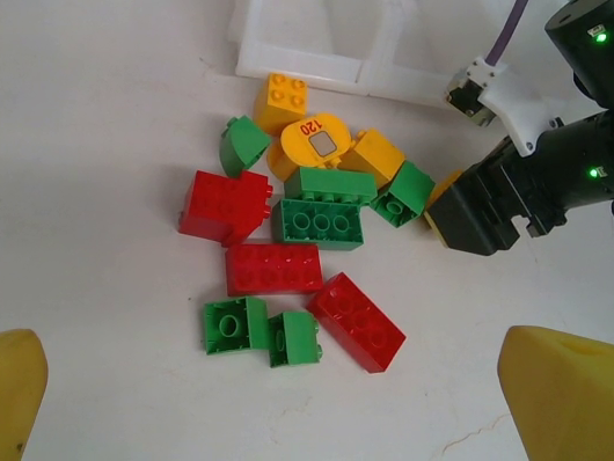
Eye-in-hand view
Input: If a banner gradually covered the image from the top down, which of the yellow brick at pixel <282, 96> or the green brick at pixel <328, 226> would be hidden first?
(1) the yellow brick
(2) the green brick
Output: (1)
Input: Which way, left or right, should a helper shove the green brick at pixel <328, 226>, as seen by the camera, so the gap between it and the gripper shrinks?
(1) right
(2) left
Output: (2)
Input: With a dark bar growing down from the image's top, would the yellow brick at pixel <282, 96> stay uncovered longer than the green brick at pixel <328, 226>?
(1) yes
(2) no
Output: (2)
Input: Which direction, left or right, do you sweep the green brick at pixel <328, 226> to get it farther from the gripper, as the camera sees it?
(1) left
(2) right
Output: (2)
